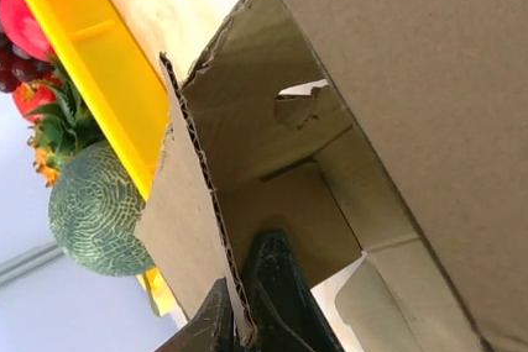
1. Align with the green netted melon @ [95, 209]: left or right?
For the green netted melon @ [95, 209], it's left.
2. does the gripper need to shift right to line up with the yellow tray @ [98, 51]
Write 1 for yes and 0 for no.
0
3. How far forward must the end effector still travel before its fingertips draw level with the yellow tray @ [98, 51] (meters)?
About 0.261 m along the axis.
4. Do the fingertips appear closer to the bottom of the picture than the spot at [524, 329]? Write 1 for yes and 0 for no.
0.
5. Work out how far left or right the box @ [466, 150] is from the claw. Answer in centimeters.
About 3.6 cm to the right, I think.
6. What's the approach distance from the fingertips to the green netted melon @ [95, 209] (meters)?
0.170 m ahead.
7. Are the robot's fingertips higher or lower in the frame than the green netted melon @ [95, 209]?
The robot's fingertips are lower in the frame.
